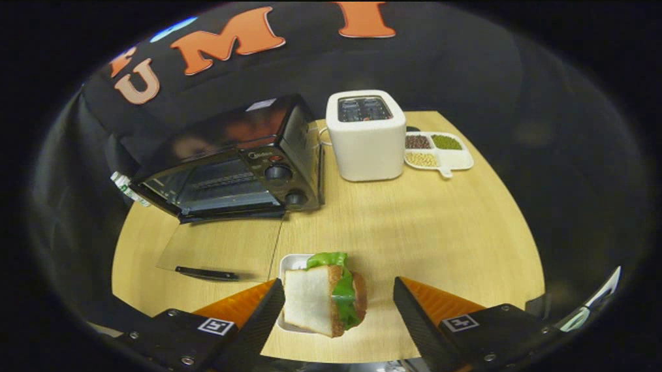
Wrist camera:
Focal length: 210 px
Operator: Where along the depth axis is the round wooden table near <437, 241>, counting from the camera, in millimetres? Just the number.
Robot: 302
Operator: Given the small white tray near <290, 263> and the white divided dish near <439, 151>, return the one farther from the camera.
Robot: white divided dish
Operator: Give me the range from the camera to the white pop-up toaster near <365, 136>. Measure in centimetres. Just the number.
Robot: 31.0
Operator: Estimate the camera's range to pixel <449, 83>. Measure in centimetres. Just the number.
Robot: 51.4
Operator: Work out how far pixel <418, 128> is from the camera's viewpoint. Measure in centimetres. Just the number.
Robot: 49.4
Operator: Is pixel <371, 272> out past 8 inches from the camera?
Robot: Yep.
